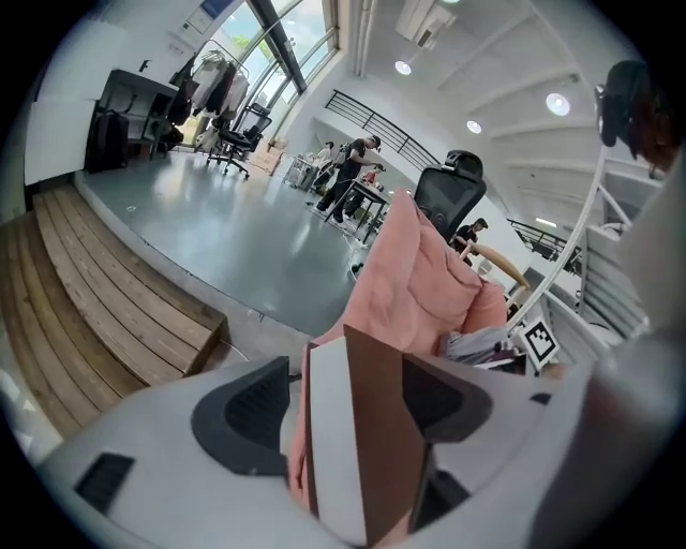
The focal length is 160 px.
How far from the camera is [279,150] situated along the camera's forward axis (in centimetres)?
307.6

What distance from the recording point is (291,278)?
84.6cm

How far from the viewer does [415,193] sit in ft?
3.620

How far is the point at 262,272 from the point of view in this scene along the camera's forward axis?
0.743 metres

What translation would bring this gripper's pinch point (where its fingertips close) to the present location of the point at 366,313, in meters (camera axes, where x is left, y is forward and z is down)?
(-0.022, 0.124, 0.004)

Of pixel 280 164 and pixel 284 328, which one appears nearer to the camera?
pixel 284 328

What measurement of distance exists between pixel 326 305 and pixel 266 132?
4.810m

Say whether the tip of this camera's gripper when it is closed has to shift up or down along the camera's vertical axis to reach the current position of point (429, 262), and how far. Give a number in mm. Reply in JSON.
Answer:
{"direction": "up", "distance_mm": 88}

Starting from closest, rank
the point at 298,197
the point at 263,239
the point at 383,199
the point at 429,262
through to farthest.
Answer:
the point at 429,262 < the point at 263,239 < the point at 383,199 < the point at 298,197

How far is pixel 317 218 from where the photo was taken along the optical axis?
2259 mm

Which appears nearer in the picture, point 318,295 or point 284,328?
point 284,328

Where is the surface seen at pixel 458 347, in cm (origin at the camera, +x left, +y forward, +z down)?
(-35.8, 43.1, 23.4)

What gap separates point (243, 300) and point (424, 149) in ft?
22.537

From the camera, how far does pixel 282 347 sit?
1.946 feet

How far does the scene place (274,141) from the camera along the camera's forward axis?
2992 mm

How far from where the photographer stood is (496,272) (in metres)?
3.221

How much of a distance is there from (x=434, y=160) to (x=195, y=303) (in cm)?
714.9

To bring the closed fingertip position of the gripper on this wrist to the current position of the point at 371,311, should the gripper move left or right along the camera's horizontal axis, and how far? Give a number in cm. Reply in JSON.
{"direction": "right", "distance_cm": 3.0}

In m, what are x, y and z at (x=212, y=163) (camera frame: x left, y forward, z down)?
(1.974, 1.716, -1.654)

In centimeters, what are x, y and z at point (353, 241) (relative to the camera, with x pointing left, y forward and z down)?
(-9.9, 217.6, -44.9)

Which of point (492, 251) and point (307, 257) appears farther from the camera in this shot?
point (307, 257)

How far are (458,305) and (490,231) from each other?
5117mm

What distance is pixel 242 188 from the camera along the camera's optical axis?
5.213 feet

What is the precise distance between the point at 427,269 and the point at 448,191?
803 mm

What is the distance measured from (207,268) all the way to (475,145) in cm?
815.8

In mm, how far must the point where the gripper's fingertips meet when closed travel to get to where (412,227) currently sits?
336

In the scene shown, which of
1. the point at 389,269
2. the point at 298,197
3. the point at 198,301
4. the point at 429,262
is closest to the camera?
the point at 389,269
